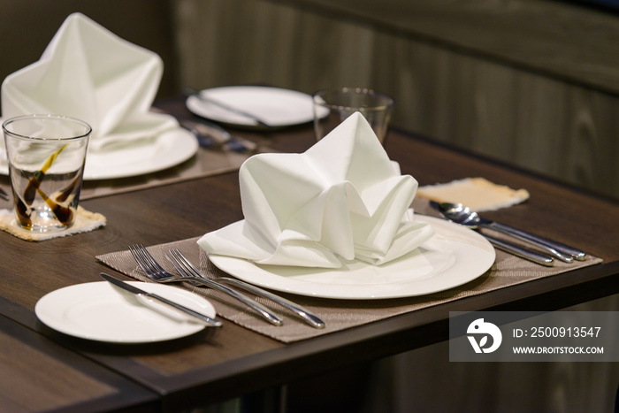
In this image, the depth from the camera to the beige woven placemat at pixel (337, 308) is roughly 1.174 meters.
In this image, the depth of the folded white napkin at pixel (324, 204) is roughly 1.222 meters.
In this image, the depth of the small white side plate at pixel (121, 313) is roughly 1.125 meters.
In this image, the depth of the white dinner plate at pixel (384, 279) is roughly 1.224 meters.
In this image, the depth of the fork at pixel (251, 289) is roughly 1.184 meters.
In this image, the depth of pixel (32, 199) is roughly 1.338 meters.
